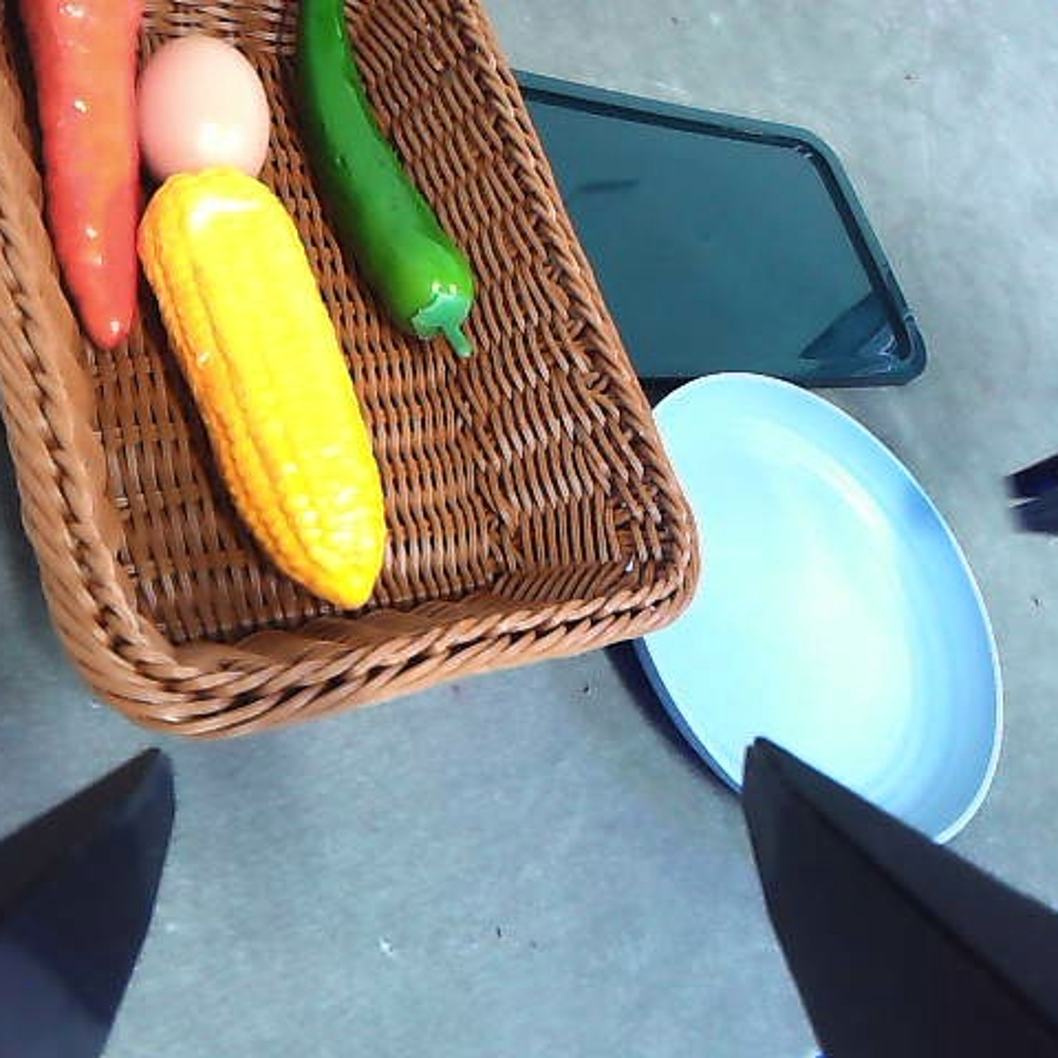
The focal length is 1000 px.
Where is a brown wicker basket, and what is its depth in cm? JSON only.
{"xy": [400, 660], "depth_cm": 24.8}
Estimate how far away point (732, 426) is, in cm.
45.3
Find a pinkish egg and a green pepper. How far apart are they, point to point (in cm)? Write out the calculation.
Pinkish egg: pixel (201, 106), depth ~ 32.0 cm
Green pepper: pixel (366, 190), depth ~ 35.7 cm
Difference in the image plane ~ 5.1 cm
Depth difference = 35.7 - 32.0 = 3.7 cm
Total distance = sqrt(difference in the image plane**2 + depth difference**2) = sqrt(5.1**2 + 3.7**2) = 6.3 cm
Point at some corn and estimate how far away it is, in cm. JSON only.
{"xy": [263, 378], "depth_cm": 28.0}
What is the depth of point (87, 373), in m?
0.296
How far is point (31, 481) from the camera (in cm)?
22.9
